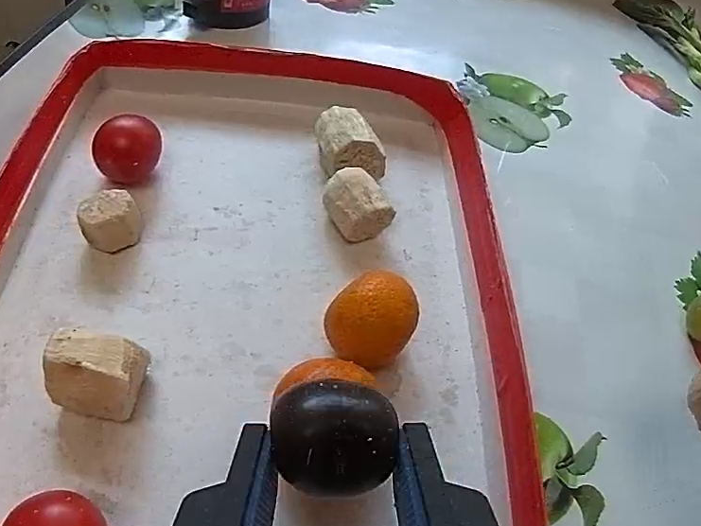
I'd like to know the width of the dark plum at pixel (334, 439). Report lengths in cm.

2.7

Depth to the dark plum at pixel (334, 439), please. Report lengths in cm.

11.4

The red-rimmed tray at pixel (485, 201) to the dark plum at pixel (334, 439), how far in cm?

16.6

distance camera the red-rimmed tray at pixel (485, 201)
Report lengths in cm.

24.9

